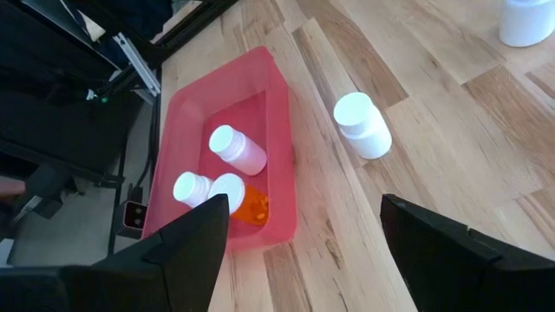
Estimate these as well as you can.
Query: To reach the red basket near <238, 98>, which is stationary, would the white bottle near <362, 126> move closer to the camera or farther from the camera?
Result: farther
Query: Is the red basket near <238, 98> to the right of the white bottle or to the left of it, in the image?
Result: left
Query: Is the white bottle too wide to fit in the gripper, which opens to 25 mm? True or false?
Result: True.
